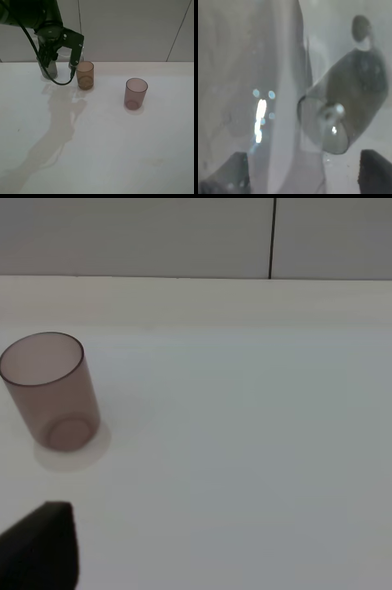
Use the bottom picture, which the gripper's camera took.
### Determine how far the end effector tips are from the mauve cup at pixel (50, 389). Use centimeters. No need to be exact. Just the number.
30

